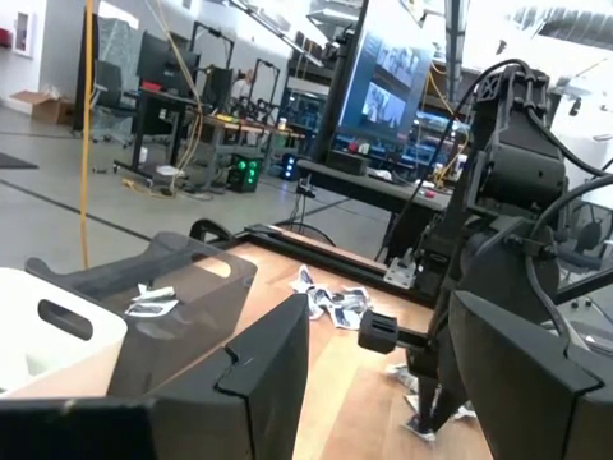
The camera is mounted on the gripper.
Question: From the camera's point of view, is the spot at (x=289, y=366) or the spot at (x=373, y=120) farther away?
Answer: the spot at (x=373, y=120)

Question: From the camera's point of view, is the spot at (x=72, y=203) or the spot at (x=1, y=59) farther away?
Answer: the spot at (x=1, y=59)

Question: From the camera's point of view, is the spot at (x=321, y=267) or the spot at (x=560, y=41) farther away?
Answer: the spot at (x=560, y=41)

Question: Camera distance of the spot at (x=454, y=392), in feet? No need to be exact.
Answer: 1 foot

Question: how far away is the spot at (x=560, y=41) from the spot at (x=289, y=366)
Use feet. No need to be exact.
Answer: 19 feet

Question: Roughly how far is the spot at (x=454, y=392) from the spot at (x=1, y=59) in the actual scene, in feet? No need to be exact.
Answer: 23 feet

